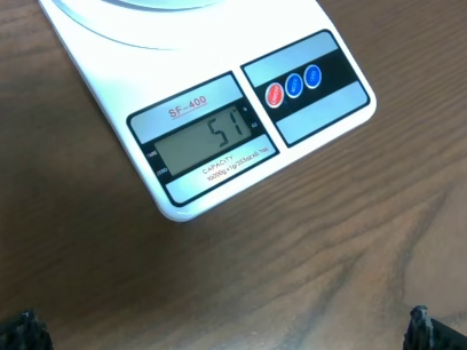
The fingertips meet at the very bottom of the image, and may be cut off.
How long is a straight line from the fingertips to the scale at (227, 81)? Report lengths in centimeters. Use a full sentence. Distance from the claw tips to the scale at (227, 81) is estimated at 15.5 centimeters.
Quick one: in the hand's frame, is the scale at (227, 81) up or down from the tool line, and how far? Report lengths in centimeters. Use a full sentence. For the arm to point straight at the scale at (227, 81), its up/down shift in gripper coordinates is 4.3 centimeters up.
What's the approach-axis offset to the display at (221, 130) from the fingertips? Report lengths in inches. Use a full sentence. Measured along the approach axis, the fingertips are short of the display at (221, 130) by 5.2 inches.
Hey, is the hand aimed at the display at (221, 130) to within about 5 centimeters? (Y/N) Y
